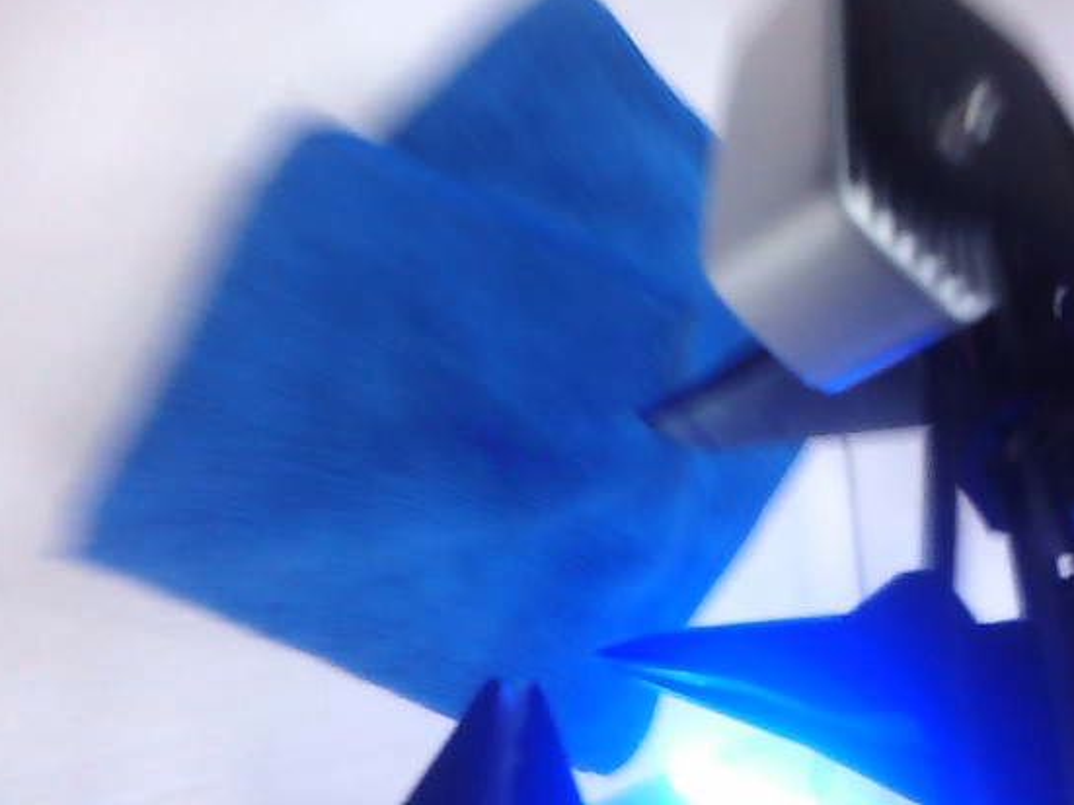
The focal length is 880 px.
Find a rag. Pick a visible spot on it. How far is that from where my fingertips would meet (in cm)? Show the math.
Where the fingertips would meet: pixel (511, 694), depth ~ 9.5 cm
Rag: pixel (408, 457), depth ~ 21.9 cm
Ahead = object depth - fingertip depth = 21.9 - 9.5 = 12.4 cm
Right of the fingertips ~ -3.8 cm
Down from the fingertips ~ -0.9 cm
Straight-line distance = sqrt(ahead**2 + right**2 + down**2) = sqrt(12.4**2 + (-3.8)**2 + (-0.9)**2) = 13.0 cm
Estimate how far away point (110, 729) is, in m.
0.198
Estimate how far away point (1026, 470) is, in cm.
14.8
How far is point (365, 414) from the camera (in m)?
0.216
